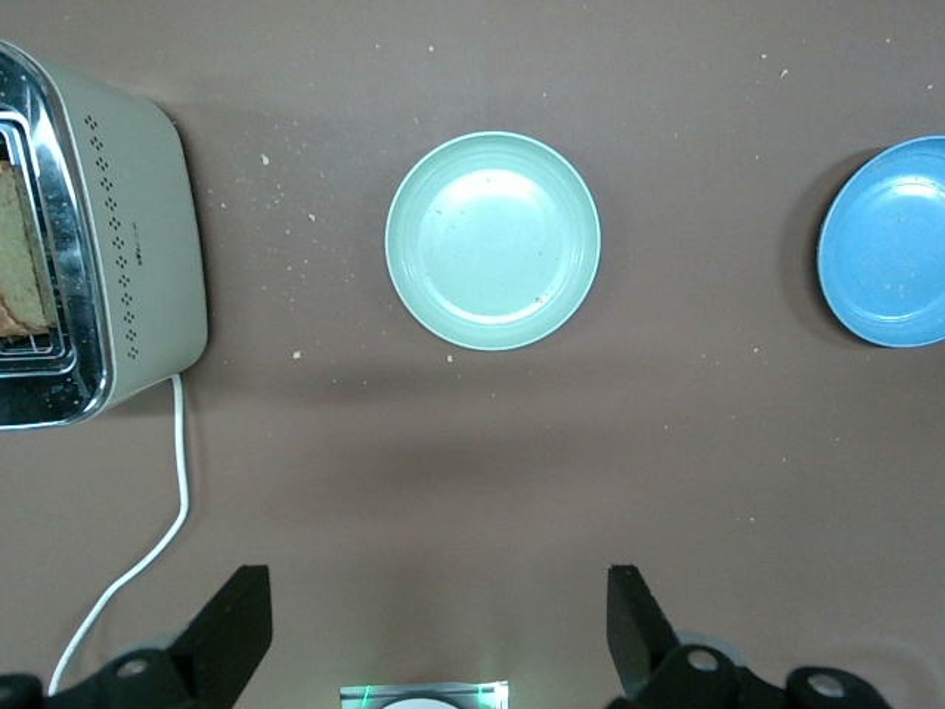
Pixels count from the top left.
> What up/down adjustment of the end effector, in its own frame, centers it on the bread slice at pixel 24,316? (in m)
Roughly 0.072 meters up.
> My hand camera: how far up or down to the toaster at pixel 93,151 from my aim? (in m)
Just 0.182 meters up.
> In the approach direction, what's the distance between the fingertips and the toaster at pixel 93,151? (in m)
Estimated 0.231 meters.
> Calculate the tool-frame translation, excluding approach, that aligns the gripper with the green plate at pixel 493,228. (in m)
You'd move 0.025 meters right and 0.154 meters up.
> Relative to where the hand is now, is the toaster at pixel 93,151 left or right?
From what I can see, left.
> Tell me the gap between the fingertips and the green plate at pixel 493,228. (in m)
I estimate 0.423 meters.
